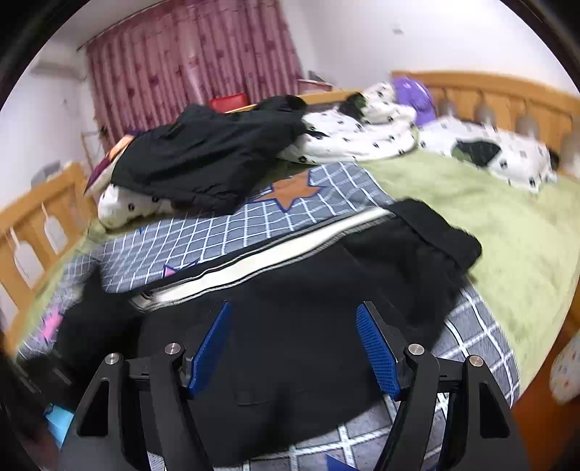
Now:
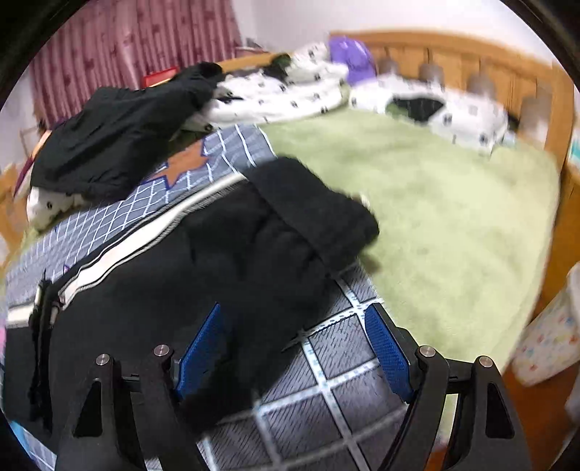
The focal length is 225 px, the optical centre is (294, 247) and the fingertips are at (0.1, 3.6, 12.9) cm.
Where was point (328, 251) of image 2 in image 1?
[463, 264]
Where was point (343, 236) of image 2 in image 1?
[468, 255]
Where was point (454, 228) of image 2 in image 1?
[516, 255]
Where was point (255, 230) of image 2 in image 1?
[412, 249]
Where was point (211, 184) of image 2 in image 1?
[360, 213]
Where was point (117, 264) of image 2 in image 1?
[264, 270]
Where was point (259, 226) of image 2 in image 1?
[414, 247]
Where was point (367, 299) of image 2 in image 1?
[475, 298]
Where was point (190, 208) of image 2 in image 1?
[349, 230]
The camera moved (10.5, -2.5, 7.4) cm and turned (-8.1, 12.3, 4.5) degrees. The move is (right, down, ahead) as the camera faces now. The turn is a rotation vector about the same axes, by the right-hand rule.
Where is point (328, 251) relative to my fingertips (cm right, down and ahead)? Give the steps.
Same point in image 1: (463, 264)
Lens distortion: too large to triangulate
Estimated depth ≈ 13.6 cm
Right of the camera = (x - centre x) × depth / focal length = (328 - 294) × 13.6 / 225 = 2.1 cm
Down from the camera = (y - centre y) × depth / focal length = (251 - 247) × 13.6 / 225 = 0.2 cm
From the fingertips = (right, down, depth) - fingertips = (2.1, 0.2, 13.6) - (0.1, 3.6, 12.9) = (2.0, -3.4, 0.7) cm
Between the fingers? no
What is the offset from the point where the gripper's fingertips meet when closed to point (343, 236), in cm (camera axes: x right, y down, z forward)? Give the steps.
Same point in image 1: (468, 255)
Lens distortion: too large to triangulate
Estimated depth ≈ 14.1 cm
Right of the camera = (x - centre x) × depth / focal length = (343 - 294) × 14.1 / 225 = 3.1 cm
Down from the camera = (y - centre y) × depth / focal length = (236 - 247) × 14.1 / 225 = -0.7 cm
From the fingertips = (right, down, depth) - fingertips = (3.1, -0.7, 14.1) - (0.1, 3.6, 12.9) = (3.0, -4.3, 1.2) cm
Between the fingers? no
